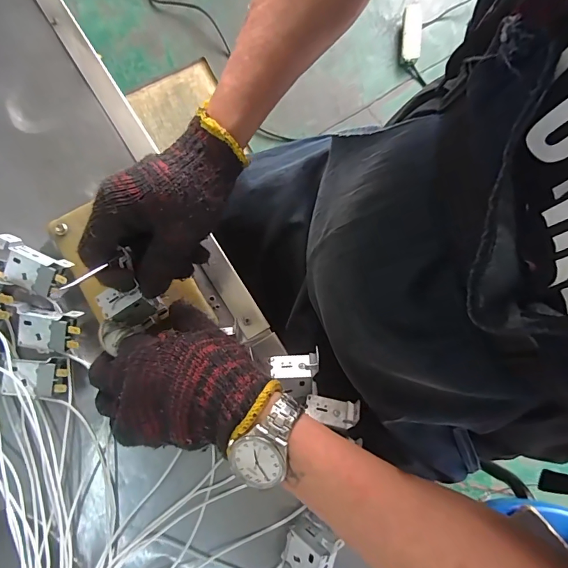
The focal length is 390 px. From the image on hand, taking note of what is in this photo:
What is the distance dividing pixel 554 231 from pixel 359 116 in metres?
1.191

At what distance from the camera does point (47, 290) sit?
0.338 meters

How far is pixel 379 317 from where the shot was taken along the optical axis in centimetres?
30.7

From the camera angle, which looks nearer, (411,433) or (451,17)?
(411,433)

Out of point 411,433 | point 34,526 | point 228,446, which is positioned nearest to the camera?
point 228,446

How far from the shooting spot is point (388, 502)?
22.7cm

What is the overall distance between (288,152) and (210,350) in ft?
1.048

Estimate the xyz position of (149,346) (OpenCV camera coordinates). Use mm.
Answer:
(-98, 45, 272)

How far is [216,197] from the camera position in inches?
11.15

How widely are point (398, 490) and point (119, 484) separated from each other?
0.239m

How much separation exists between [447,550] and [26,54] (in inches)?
22.85

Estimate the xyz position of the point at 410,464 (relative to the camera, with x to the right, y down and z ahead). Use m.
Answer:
(0.125, 0.184, 0.401)

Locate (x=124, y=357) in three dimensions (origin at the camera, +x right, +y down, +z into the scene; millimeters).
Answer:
(-118, 54, 272)

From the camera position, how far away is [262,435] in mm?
243

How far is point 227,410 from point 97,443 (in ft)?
0.554

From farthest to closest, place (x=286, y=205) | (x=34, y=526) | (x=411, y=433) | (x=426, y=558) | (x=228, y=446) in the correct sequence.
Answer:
(x=286, y=205), (x=411, y=433), (x=34, y=526), (x=228, y=446), (x=426, y=558)

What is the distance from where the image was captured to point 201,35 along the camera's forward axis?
1320mm

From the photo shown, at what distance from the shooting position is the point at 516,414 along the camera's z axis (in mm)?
306

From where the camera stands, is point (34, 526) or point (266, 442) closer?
point (266, 442)

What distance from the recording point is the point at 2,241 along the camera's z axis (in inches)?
12.89

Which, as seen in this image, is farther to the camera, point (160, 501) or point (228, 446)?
point (160, 501)

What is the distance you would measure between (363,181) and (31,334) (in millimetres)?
316

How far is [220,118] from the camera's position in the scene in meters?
0.282
